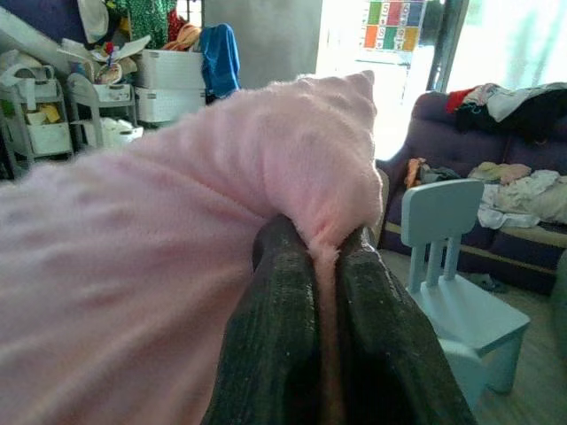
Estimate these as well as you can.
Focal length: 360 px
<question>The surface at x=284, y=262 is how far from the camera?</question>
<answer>0.070 m</answer>
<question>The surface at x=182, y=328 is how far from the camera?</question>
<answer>0.090 m</answer>
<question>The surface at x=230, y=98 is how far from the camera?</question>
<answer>0.135 m</answer>
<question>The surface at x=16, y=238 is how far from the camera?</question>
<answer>0.115 m</answer>
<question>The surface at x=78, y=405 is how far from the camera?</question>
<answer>0.078 m</answer>
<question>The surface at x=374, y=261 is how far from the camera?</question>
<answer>0.071 m</answer>
